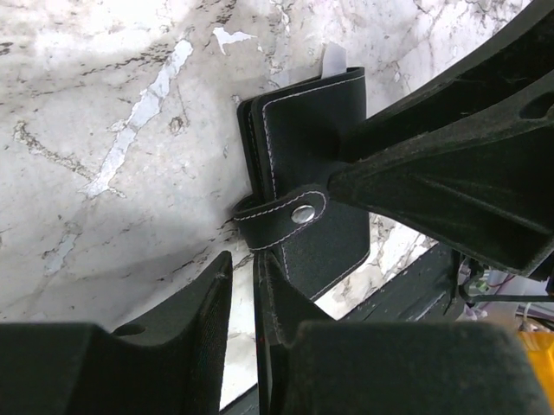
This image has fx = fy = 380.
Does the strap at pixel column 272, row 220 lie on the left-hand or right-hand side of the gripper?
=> Right, as far as I can tell.
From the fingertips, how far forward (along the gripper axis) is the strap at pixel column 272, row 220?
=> 0.4 inches along the approach axis.
